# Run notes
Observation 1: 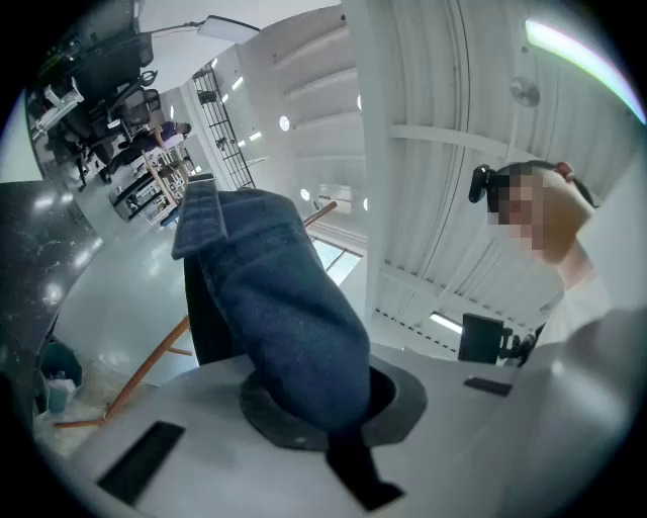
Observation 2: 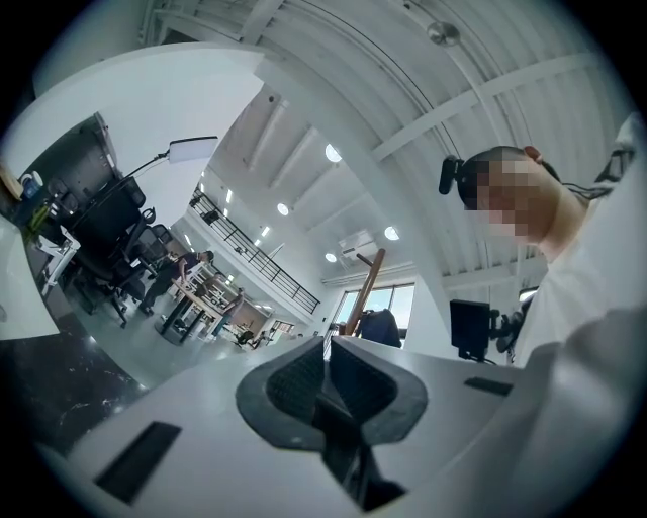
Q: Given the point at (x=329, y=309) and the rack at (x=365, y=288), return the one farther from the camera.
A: The point at (x=329, y=309).
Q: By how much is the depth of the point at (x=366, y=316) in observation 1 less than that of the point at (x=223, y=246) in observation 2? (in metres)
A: 1.19 m.
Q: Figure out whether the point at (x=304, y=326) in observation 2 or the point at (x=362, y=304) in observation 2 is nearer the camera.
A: The point at (x=362, y=304) in observation 2.
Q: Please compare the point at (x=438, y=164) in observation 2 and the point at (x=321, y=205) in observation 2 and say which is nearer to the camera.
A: The point at (x=438, y=164) in observation 2.
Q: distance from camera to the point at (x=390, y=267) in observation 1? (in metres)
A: 2.66 m.
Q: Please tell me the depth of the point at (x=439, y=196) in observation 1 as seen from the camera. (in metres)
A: 1.41 m.
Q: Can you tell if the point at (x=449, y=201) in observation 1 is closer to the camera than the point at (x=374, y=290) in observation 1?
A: Yep.
